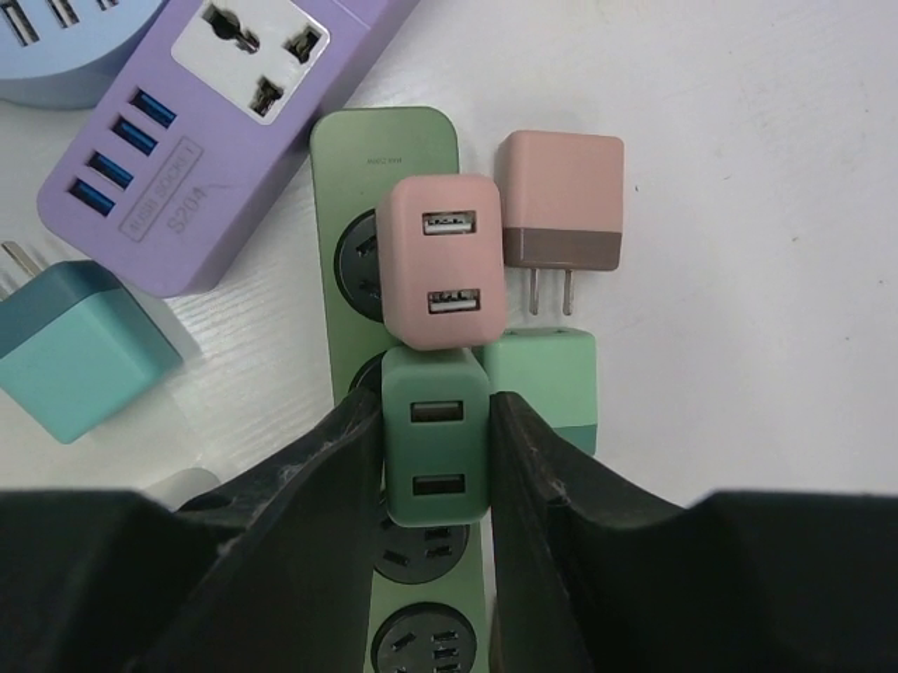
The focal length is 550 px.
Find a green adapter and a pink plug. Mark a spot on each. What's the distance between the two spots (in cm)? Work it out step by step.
Green adapter: at (438, 389), depth ≈ 12.5 cm
Pink plug: at (438, 220), depth ≈ 12.6 cm
Difference across the image ≈ 3.8 cm
Depth difference = 12.6 - 12.5 = 0.1 cm
Distance = √(difference across the image² + depth difference²) = √(3.8² + 0.1²) = 3.8 cm
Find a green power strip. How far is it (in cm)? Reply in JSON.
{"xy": [366, 150], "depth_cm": 16.7}
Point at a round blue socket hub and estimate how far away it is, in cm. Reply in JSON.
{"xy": [63, 48], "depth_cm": 15.3}
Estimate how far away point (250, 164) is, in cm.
16.2
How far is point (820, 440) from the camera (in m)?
0.236
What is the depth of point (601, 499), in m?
0.075
